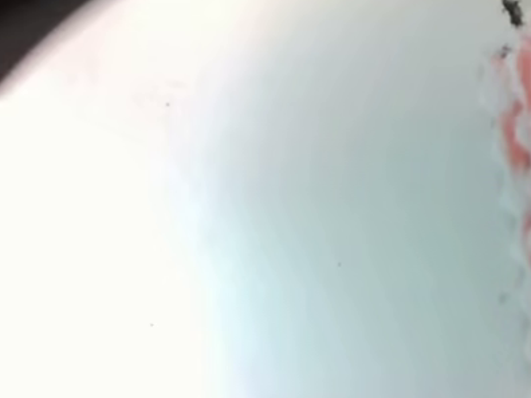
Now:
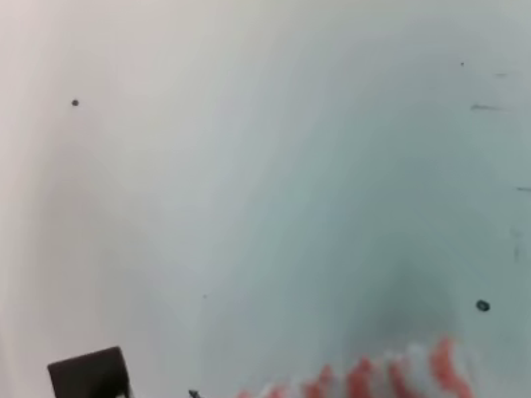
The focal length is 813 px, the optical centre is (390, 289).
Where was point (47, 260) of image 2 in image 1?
out of view
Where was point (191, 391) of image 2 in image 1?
[506, 2]
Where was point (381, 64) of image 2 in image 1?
out of view
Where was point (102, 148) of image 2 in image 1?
out of view
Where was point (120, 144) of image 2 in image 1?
out of view
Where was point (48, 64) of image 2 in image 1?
out of view
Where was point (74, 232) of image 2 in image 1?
out of view
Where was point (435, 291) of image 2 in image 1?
out of view
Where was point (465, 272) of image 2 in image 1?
out of view
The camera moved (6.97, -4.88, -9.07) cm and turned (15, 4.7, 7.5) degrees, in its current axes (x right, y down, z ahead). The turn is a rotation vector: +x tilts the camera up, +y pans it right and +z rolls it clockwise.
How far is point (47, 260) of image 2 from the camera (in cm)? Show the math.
In image 1: out of view, so can't triangulate
Estimated depth ≈ 29.3 cm
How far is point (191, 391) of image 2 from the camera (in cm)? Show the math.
In image 1: (506, 2)
Lens distortion: small
With the camera's turn undone = (506, 2) rotated by (-15, -4.7, -7.5) degrees = (411, 219)
Disparity in x = 411 - 191 = 220 px
Pixels from centre = 411 - 390 = 21 px
Depth = (focal length × move right - pixels from centre × move ahead) / disparity = (813 × 6.97 - 21 × (-9.07)) / 220 = (5666.61 - (-190.47)) / 220 = 5857.08 / 220 = 26.6 cm
